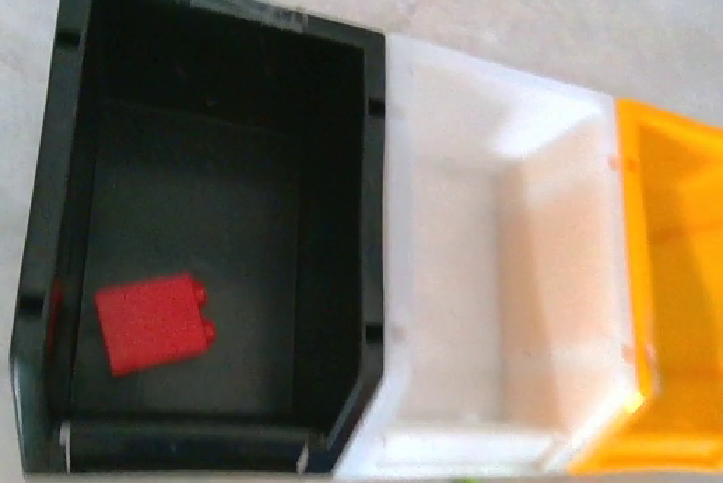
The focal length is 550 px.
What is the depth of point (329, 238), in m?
0.24
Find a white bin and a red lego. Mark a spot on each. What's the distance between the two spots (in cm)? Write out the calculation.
White bin: at (509, 368), depth ~ 30.0 cm
Red lego: at (151, 322), depth ~ 21.7 cm
Difference across the image ~ 17.3 cm
Depth difference = 30.0 - 21.7 = 8.3 cm
Straight-line distance = sqrt(difference across the image**2 + depth difference**2) = sqrt(17.3**2 + 8.3**2) = 19.2 cm
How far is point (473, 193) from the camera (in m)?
0.32
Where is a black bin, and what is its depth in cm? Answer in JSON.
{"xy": [211, 150], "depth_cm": 26.9}
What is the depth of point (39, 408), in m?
0.17
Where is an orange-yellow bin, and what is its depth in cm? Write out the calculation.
Pixel: (695, 179)
Edges: (668, 469), (711, 127)
Size in the image = sqrt((711 - 668)**2 + (469 - 127)**2) = 345 px
Actual size ~ 18.1 cm
Depth = focal length * actual size / size in the image = 550 * 18.1 / 345 = 28.9 cm
